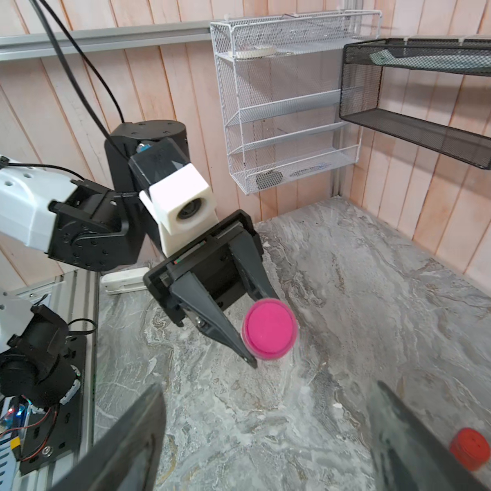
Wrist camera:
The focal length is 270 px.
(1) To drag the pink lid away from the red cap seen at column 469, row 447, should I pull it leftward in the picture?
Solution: yes
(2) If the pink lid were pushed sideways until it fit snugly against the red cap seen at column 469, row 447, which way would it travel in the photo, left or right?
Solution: right
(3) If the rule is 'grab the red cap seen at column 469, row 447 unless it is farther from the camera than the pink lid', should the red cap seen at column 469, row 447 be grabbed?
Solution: no
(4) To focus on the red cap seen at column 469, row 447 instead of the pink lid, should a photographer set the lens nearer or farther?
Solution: farther
